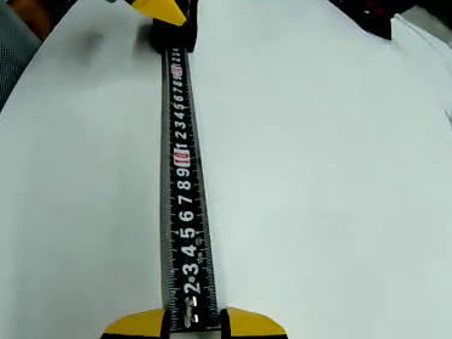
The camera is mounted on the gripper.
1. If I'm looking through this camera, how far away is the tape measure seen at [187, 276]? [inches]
Approx. 4.8 inches
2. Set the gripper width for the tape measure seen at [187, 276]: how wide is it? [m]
Approx. 0.025 meters
